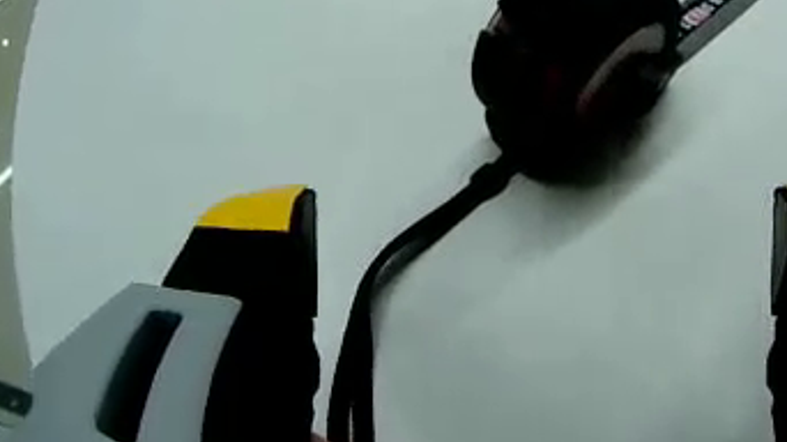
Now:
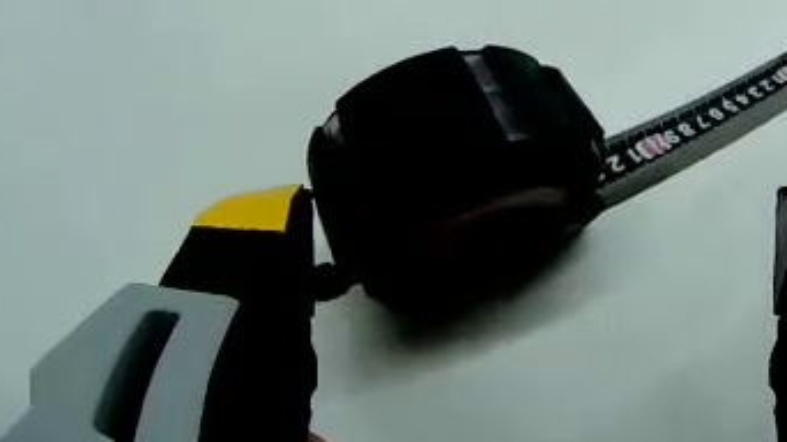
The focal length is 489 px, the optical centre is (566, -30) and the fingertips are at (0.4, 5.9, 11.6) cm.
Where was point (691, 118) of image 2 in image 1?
out of view
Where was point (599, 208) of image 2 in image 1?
[678, 63]
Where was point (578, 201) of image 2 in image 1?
[668, 52]
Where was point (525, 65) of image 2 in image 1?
out of view
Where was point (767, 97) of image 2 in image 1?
out of view
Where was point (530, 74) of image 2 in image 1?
out of view
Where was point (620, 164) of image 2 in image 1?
[682, 28]
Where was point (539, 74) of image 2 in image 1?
out of view
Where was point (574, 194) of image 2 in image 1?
[667, 42]
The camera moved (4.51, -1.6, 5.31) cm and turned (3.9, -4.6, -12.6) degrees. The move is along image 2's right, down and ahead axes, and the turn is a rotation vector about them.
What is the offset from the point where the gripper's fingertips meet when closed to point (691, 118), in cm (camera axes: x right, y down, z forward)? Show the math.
In image 1: out of view, so can't triangulate
Estimated depth: about 21.4 cm
Right of the camera: about 5.8 cm
Down from the camera: about 6.9 cm
From the fingertips = (right, down, depth) - fingertips = (5.8, 6.9, 21.4) - (0.4, 5.9, 11.6) = (5.4, 1.0, 9.8) cm
Between the fingers? no
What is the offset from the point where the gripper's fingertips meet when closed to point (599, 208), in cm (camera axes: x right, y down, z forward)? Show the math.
In image 1: (678, 63)
Lens distortion: large, but it mostly cancels out here
With the camera's turn undone = (678, 63) rotated by (-3.9, 4.6, 12.6) degrees = (694, 128)
Shift in x = 694 - 599 = 95 px
Pixels from centre = 694 - 566 = 128 px
Depth = (focal length * move right - pixels from centre * move ahead) / shift = (489 * 4.51 - 128 * 5.31) / 95 = (2205.39 - 679.68) / 95 = 1525.71 / 95 = 16.1 cm
Right of the camera: about 1.2 cm
Down from the camera: about 8.6 cm
From the fingertips = (right, down, depth) - fingertips = (1.2, 8.6, 16.1) - (0.4, 5.9, 11.6) = (0.8, 2.7, 4.5) cm
Between the fingers? no
